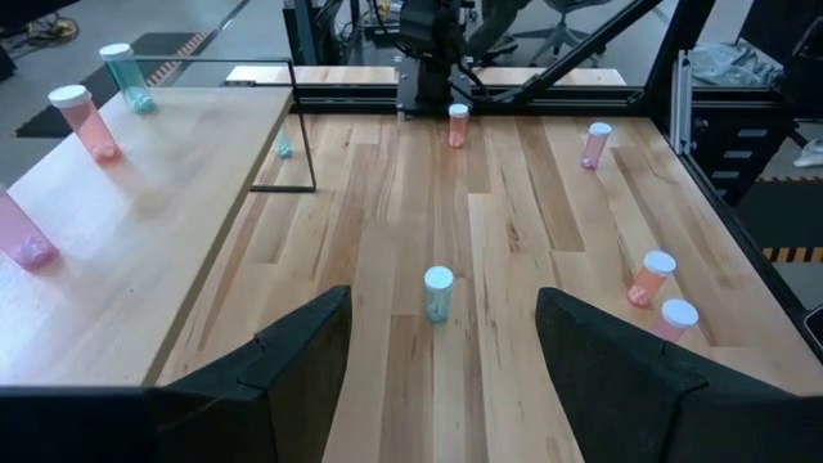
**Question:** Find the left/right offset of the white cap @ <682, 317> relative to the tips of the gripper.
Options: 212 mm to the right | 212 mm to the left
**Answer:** 212 mm to the right

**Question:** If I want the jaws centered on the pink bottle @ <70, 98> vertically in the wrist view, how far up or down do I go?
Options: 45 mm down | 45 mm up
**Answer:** 45 mm up

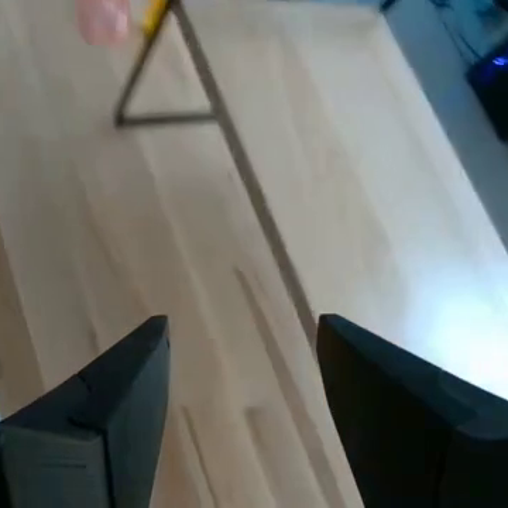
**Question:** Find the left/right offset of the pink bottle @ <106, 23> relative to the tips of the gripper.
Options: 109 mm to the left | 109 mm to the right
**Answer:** 109 mm to the left

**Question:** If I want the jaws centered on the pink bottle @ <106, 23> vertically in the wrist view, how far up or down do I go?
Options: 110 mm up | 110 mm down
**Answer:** 110 mm up

